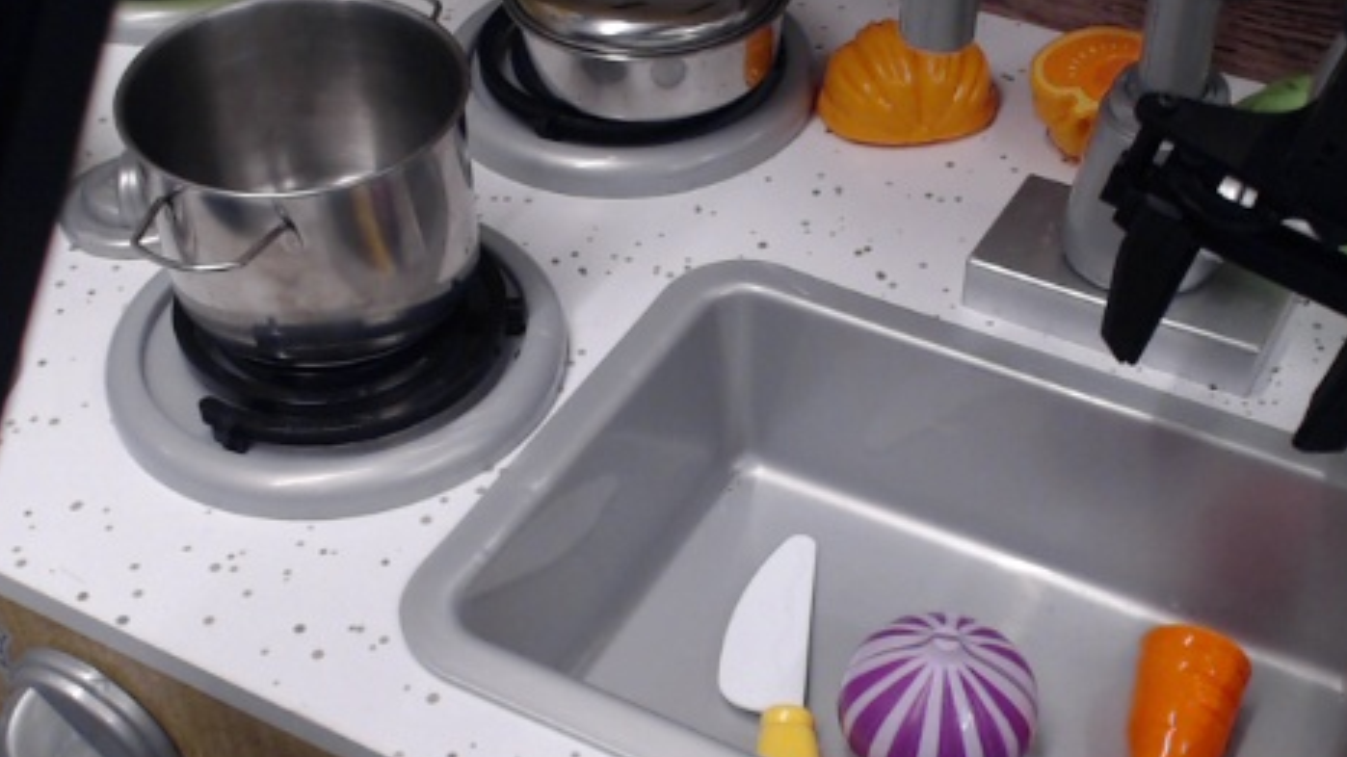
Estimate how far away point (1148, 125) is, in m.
0.411
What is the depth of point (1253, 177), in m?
0.405
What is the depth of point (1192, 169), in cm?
42.1
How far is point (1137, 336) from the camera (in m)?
0.446
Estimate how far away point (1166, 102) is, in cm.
41.7
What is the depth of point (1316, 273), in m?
0.421
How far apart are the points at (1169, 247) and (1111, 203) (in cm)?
2.0
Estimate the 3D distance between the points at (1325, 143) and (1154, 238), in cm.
4.7
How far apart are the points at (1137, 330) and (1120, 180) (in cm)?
4.1
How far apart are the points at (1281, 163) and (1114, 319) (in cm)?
5.9
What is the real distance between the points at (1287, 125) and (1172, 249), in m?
0.040
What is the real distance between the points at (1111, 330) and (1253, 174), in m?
0.060
